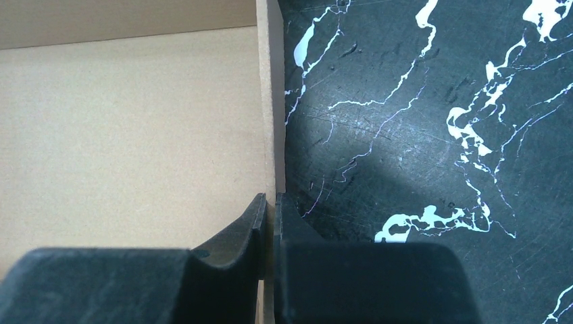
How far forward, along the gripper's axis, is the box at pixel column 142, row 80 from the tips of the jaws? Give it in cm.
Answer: The box at pixel column 142, row 80: 9.4 centimeters.
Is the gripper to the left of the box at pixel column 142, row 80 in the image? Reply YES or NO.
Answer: NO
